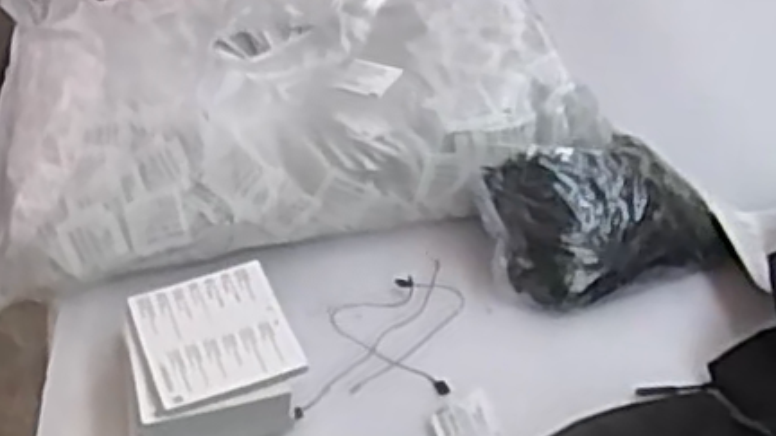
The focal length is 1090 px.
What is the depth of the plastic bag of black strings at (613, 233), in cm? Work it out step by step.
Edge pixels: (495, 261), (715, 213)
Physical span ≈ 15.4 cm
Span in the image = √((715 - 495)² + (261 - 213)²) = 225 px
Distance = focal length · physical span / span in the image = 1090 · 15.4 / 225 = 74.6 cm
